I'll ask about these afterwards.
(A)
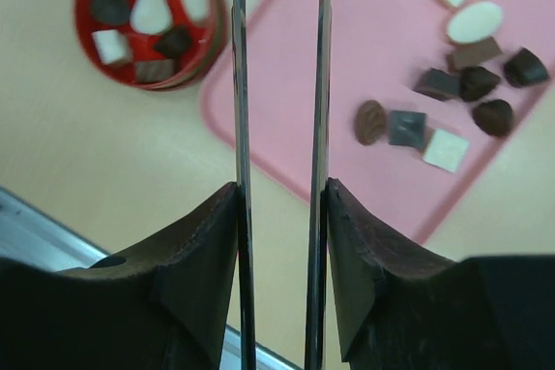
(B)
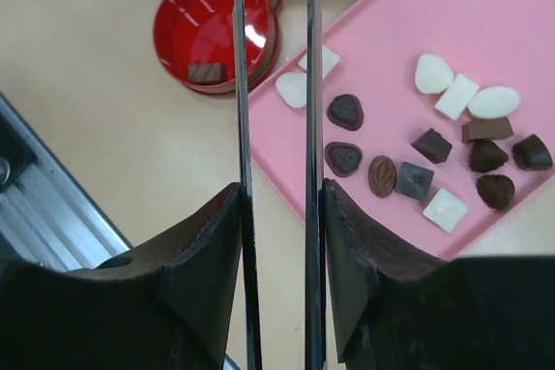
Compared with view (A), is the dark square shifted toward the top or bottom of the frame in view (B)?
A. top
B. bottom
B
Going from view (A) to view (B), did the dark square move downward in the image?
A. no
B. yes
B
